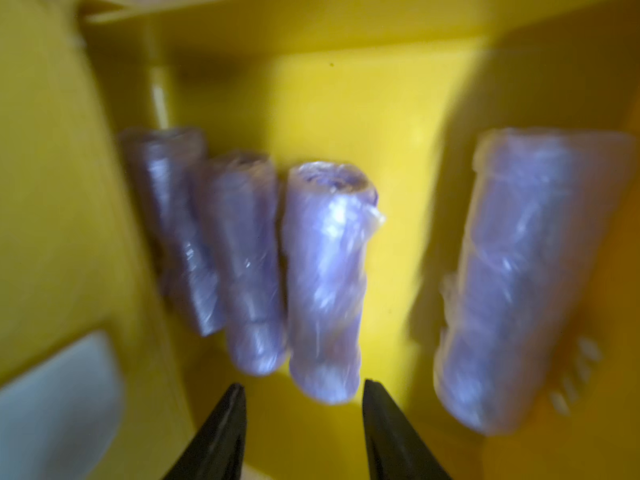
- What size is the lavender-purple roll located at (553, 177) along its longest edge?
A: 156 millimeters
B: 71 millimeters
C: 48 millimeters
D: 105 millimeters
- D: 105 millimeters
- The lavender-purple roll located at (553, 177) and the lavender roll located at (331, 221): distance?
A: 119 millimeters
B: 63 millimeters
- B: 63 millimeters
